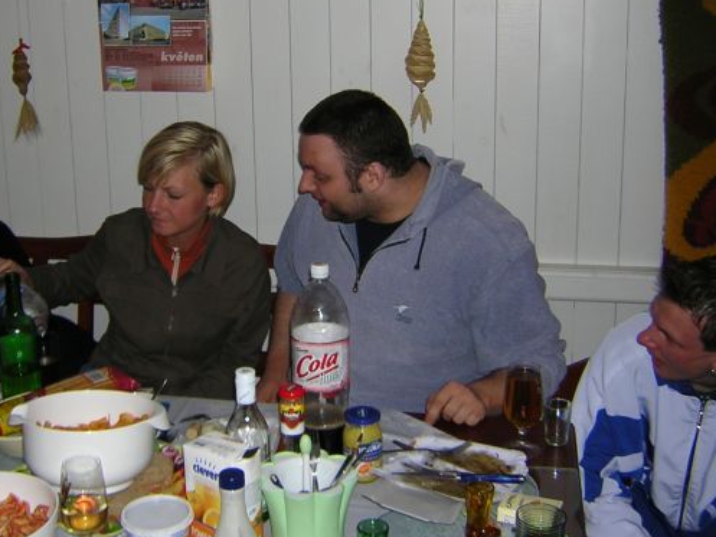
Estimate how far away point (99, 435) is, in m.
1.575
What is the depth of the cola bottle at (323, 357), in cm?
172.5
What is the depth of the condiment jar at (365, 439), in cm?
165.5
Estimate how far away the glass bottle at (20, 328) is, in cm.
187.6
